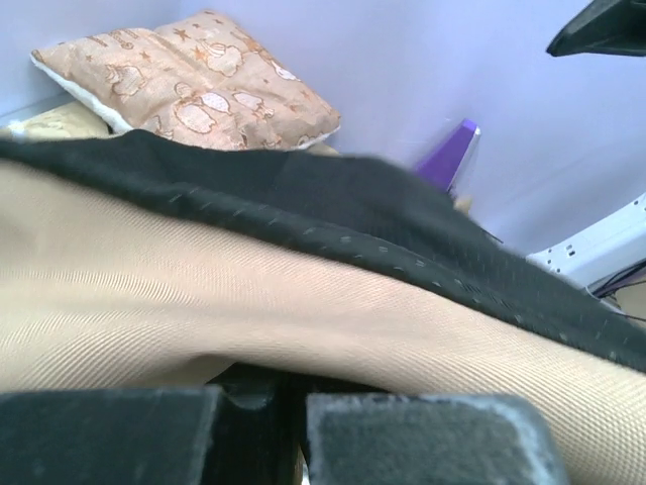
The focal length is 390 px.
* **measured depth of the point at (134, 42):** 61.4 cm
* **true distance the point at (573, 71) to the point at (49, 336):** 77.4 cm
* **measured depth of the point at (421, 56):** 69.4 cm
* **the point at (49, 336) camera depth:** 7.9 cm
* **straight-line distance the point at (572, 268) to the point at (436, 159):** 31.5 cm
